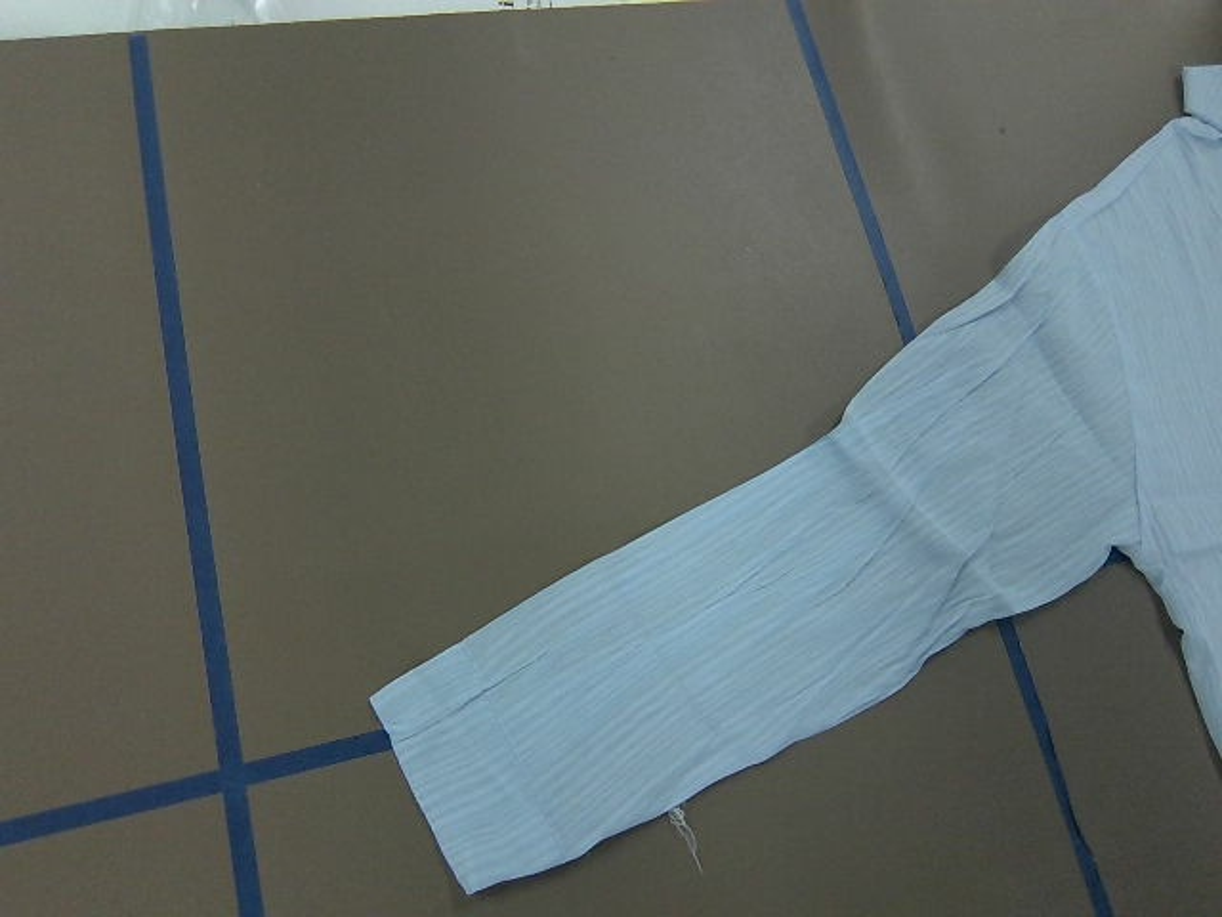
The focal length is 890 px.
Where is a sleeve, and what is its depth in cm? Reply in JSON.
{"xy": [969, 491], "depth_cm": 50.5}
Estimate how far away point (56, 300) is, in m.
0.436
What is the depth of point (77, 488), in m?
0.414
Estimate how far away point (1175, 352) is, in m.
0.564
